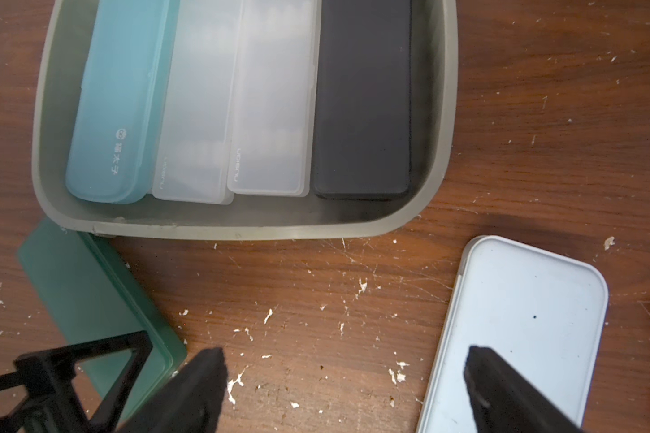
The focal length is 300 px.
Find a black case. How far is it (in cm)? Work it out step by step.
Location: (362, 134)
Edge pixels: (318, 61), (409, 62)
Span in pixels = sqrt((409 - 318)^2 + (62 - 61)^2) = 91 px
Physical span: about 7.0 cm
Distance from the camera = focal length * physical span / span in pixels = 300 * 7.0 / 91 = 23.1 cm
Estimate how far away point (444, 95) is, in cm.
19.5
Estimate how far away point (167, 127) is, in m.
0.285
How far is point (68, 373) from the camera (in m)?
0.170
